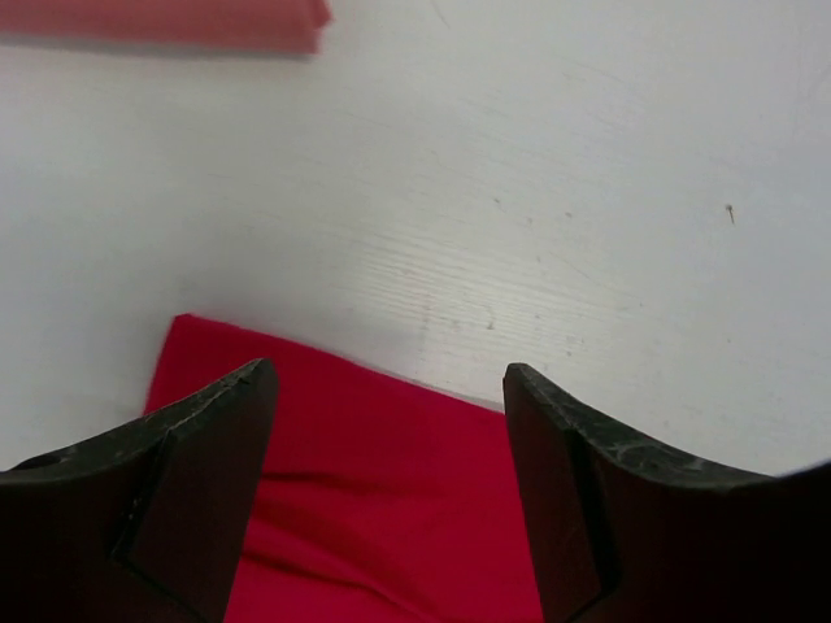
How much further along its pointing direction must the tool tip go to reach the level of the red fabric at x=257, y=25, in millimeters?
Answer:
128 mm along the approach axis.
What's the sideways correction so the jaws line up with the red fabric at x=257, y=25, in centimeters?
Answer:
5.3 cm to the left, roughly.
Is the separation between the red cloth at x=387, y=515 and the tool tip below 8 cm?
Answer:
no
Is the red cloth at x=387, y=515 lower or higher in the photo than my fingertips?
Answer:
The red cloth at x=387, y=515 is lower in the photo.
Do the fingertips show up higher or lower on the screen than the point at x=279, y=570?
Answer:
The fingertips are higher in the 2D image.
